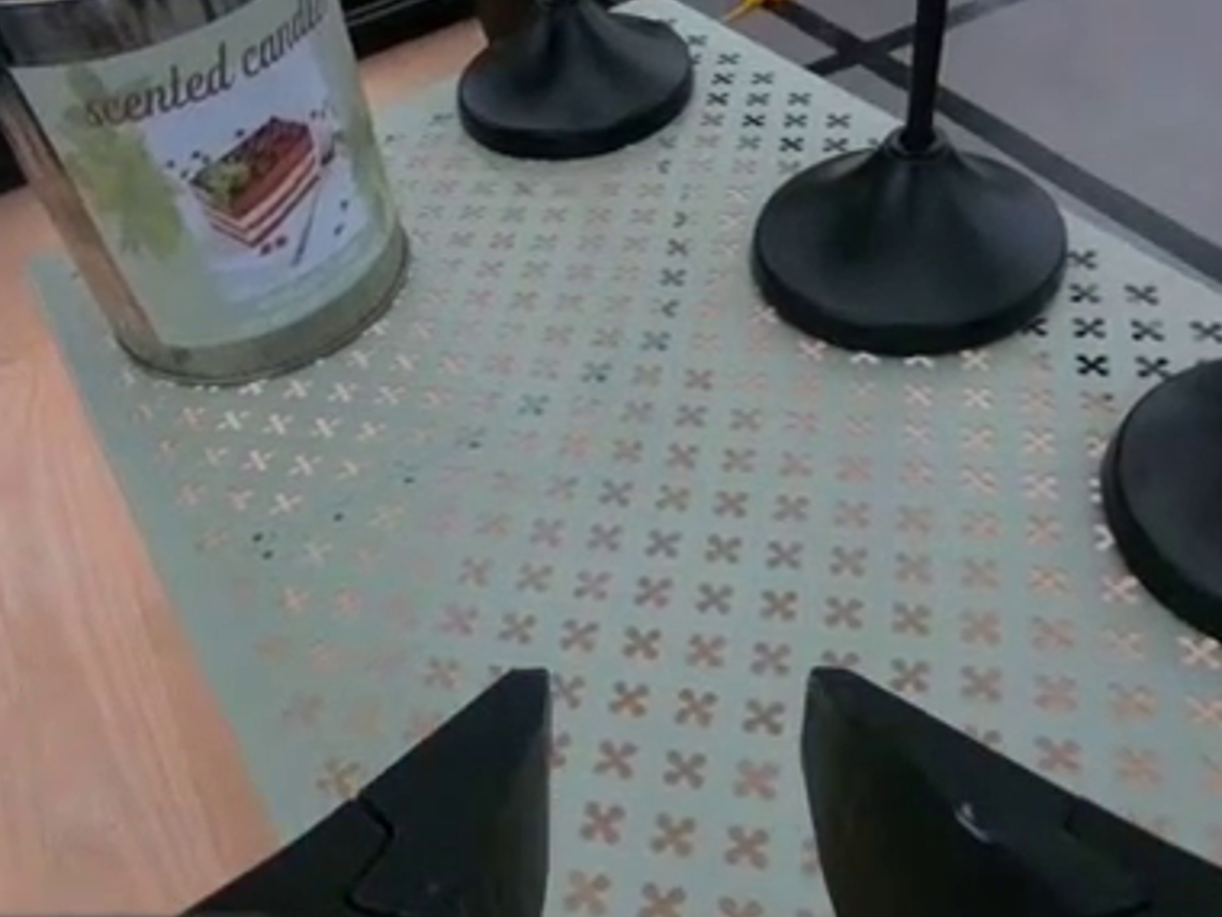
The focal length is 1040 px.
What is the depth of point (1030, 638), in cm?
18.5
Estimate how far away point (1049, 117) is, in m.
2.021
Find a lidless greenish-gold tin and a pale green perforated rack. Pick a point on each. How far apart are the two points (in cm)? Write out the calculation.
Lidless greenish-gold tin: at (197, 156), depth: about 20.1 cm
Pale green perforated rack: at (599, 497), depth: about 21.4 cm
Difference across the image: about 10.2 cm
Depth difference = 21.4 - 20.1 = 1.3 cm
Distance = sqrt(difference across the image^2 + depth difference^2) = sqrt(10.2^2 + 1.3^2) = 10.3 cm
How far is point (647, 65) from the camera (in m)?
0.295
